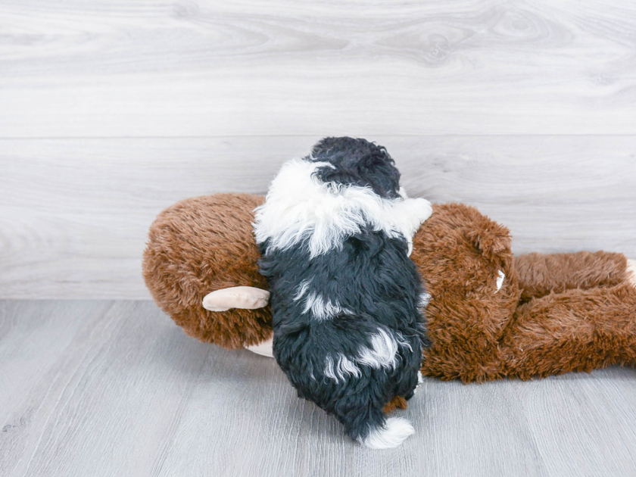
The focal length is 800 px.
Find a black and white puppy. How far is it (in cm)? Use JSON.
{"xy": [345, 283], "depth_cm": 67.5}
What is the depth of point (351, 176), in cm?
70.9
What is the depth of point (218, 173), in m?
0.868
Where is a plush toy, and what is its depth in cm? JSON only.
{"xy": [461, 303], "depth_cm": 74.7}
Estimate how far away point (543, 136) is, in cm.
84.4
